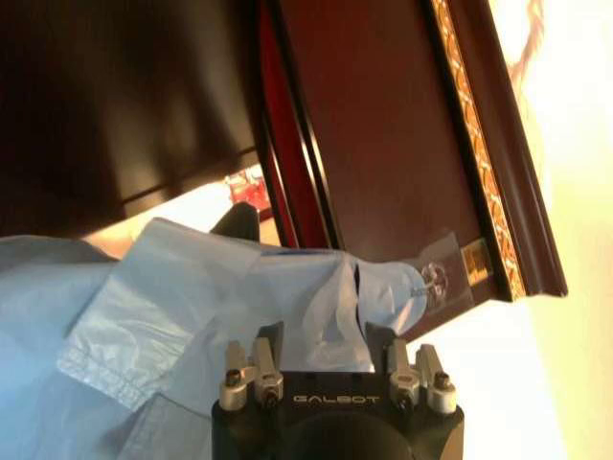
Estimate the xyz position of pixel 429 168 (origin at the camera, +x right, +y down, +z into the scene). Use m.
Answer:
(0.104, -0.043, 0.273)

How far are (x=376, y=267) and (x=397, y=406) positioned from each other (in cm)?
12.5

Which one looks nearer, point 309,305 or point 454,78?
point 309,305

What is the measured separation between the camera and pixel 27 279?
19.2cm

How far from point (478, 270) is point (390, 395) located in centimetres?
18.1

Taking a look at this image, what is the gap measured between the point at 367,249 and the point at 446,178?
3.47 inches

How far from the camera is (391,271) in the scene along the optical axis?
248 millimetres

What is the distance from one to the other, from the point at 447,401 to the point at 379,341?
4.5 centimetres

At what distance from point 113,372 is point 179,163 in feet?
3.288

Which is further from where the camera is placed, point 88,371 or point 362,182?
point 362,182

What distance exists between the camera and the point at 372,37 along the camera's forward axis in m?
0.274

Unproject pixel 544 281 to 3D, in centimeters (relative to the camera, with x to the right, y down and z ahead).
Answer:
(19.4, 3.0, 25.8)

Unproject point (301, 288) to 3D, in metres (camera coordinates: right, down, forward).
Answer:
(-0.007, 0.030, 0.227)

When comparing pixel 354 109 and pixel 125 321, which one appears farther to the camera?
pixel 354 109

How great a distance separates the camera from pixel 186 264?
0.680ft

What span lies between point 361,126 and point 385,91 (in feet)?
0.108

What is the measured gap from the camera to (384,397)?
133 mm

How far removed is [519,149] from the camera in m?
0.261

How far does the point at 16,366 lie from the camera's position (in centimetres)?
20.1

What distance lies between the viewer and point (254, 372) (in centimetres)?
13.8

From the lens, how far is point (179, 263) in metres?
0.206
